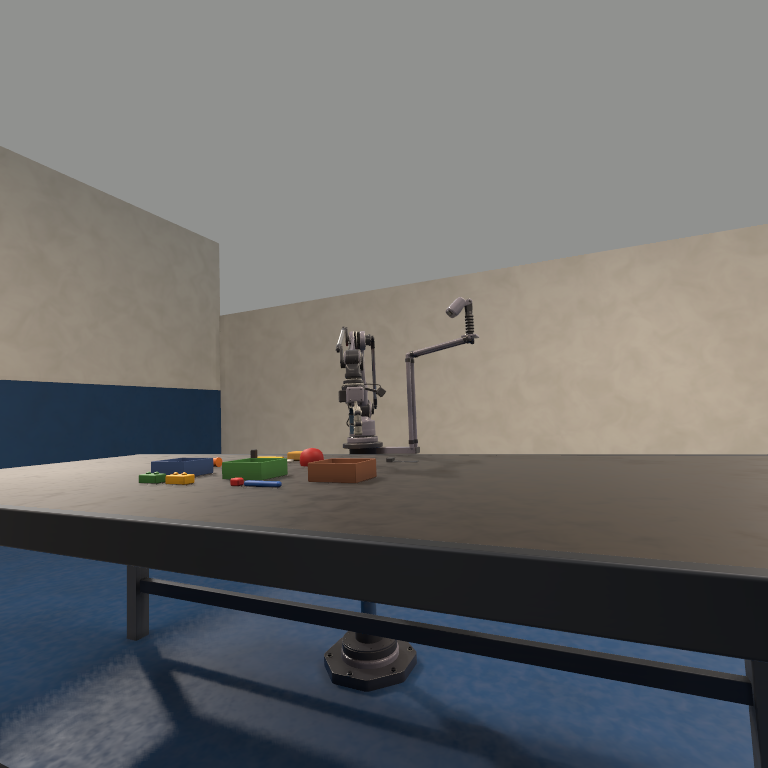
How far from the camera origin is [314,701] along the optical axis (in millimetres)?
1590

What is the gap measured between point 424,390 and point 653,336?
3.01 meters

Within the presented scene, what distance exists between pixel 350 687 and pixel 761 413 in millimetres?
5501

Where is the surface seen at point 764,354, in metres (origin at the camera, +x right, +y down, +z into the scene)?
(4.244, -0.329, 4.980)

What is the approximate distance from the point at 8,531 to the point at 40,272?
6.25 metres

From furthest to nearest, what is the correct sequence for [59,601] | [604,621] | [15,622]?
[59,601] → [15,622] → [604,621]

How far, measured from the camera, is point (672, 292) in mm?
5374

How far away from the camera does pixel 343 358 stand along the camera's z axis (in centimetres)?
137.3

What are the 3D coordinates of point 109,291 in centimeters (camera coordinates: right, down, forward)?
(-396.6, -133.7, 645.1)

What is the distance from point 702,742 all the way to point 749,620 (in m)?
1.43

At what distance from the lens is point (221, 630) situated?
215.9 cm

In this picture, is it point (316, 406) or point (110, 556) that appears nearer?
point (110, 556)

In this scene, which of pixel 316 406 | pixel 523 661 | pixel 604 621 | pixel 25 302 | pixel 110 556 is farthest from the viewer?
pixel 316 406

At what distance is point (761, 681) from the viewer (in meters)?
1.14

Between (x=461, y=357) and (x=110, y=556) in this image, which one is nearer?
(x=110, y=556)

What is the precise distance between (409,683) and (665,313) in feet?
17.56

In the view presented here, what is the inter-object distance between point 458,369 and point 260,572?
19.601ft

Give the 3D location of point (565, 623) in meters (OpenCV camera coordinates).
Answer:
(0.178, 0.235, 0.439)

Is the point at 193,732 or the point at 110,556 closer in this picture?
the point at 110,556

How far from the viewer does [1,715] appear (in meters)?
1.58

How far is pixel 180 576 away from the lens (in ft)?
9.66

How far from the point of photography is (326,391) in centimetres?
732.3

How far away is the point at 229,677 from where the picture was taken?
5.772 feet
